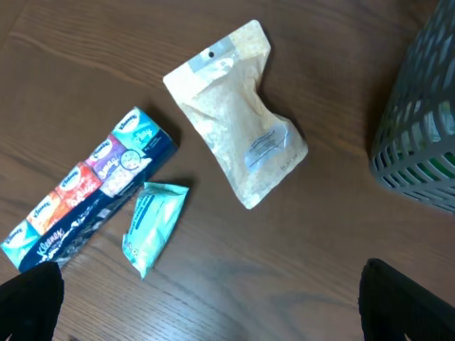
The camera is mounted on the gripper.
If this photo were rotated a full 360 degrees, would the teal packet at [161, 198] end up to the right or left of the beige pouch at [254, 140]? left
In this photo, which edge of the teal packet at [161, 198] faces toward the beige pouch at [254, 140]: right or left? right
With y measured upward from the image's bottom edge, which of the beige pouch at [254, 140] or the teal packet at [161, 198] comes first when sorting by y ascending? the teal packet
